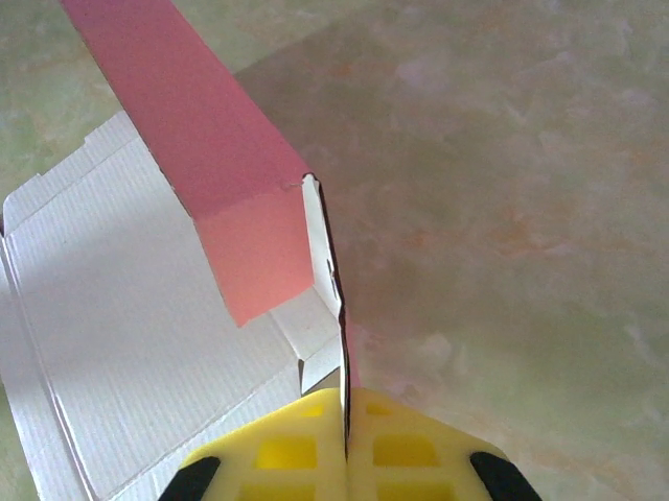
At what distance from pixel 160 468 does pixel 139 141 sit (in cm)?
20.4

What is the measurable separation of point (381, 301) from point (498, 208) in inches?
3.08

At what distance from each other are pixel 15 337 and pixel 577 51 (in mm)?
378

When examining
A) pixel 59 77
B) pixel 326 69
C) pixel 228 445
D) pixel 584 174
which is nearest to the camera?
pixel 228 445

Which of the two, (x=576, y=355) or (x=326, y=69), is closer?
(x=576, y=355)

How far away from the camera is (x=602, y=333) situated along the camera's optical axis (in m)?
0.186

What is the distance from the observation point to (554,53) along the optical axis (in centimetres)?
23.0

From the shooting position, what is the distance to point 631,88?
215 mm

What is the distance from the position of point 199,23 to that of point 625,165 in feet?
0.961

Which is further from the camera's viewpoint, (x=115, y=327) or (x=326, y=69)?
(x=326, y=69)

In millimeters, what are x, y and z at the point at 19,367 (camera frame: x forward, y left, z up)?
(246, 194, -71)

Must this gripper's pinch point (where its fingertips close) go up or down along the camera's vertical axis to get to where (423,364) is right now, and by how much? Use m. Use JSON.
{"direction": "down", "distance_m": 0.019}

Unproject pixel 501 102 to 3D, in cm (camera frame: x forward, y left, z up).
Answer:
(22.9, -9.3, 8.4)

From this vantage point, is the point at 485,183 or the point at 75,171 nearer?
the point at 485,183

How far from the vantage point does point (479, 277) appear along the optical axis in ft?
0.672

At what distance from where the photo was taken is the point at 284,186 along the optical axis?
8.5 cm

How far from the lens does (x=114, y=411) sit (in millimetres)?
225

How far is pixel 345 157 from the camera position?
0.240 metres

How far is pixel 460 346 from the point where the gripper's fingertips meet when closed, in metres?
0.120

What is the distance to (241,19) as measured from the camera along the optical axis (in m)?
0.290

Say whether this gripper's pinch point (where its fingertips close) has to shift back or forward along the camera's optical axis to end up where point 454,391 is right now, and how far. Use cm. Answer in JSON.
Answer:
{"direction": "forward", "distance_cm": 9.9}

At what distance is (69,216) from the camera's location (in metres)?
0.271

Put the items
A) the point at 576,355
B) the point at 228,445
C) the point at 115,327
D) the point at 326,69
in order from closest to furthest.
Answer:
the point at 228,445 → the point at 576,355 → the point at 115,327 → the point at 326,69

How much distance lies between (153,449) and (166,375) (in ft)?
0.125

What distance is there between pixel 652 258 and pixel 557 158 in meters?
0.066

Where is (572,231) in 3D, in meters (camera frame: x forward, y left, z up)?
(0.201, -0.117, 0.010)

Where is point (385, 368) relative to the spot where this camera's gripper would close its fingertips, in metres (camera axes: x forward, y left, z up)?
(0.109, -0.022, -0.022)
